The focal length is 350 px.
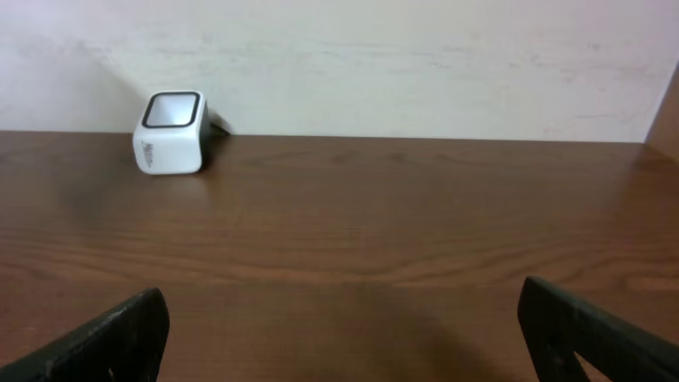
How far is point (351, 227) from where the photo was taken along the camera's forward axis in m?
0.383

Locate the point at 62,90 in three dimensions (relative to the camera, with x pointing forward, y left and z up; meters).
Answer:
(0.576, 0.464, 0.167)

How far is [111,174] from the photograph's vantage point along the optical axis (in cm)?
48.2

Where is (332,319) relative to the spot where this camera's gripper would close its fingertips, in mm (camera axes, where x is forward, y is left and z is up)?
(186, 3, -72)

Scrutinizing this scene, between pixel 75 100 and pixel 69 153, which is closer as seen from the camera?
pixel 69 153

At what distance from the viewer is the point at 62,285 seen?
12.14 inches

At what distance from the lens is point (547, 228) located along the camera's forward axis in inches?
15.05

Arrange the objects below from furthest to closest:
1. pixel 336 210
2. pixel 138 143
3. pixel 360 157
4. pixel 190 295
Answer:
pixel 360 157 → pixel 138 143 → pixel 336 210 → pixel 190 295

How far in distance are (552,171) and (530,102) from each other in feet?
0.425

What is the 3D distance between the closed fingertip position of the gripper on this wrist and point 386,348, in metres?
0.188

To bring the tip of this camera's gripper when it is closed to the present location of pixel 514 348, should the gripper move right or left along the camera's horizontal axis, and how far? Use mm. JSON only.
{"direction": "right", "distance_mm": 134}

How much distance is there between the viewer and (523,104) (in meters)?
0.556

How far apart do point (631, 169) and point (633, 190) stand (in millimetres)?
70

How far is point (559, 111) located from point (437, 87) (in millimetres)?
208

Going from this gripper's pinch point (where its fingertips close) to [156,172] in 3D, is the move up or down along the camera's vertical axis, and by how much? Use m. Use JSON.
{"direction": "up", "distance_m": 0.058}

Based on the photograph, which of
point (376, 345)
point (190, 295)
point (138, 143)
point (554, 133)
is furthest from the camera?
point (554, 133)

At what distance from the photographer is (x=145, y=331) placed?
82mm

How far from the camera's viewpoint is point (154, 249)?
1.148 ft

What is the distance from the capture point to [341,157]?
1.728 feet

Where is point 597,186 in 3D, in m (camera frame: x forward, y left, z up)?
(0.459, -0.352, 0.005)

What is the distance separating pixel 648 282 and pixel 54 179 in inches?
27.48

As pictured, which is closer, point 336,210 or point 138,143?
point 336,210

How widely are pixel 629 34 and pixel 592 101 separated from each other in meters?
0.099

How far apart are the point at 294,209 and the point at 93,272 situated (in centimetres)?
20.8

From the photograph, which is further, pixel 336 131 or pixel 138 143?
pixel 336 131

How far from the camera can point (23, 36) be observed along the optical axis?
1.755 feet

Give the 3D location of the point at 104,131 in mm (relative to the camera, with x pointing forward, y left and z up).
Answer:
(611, 415, 105)
